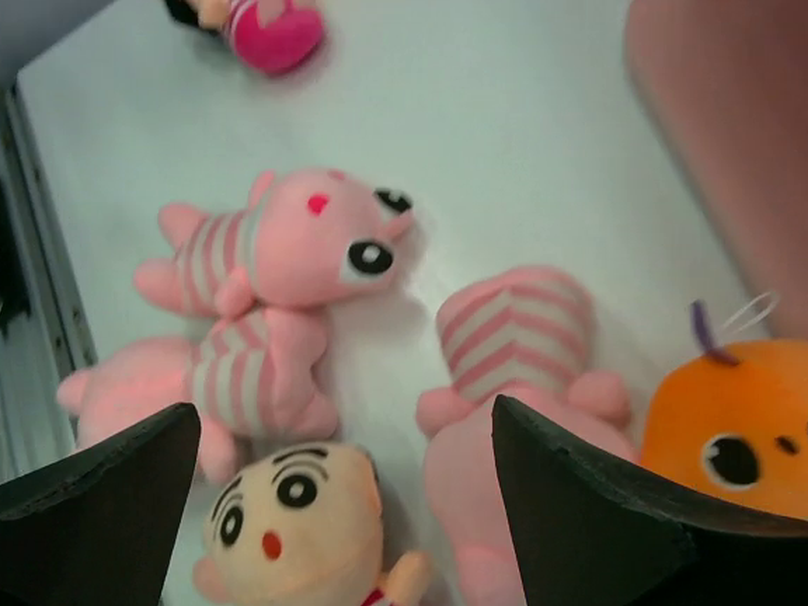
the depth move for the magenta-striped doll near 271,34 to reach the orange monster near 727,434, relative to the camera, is closer
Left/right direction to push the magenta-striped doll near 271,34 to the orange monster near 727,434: right.
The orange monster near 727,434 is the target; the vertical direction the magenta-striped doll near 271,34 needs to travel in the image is down.
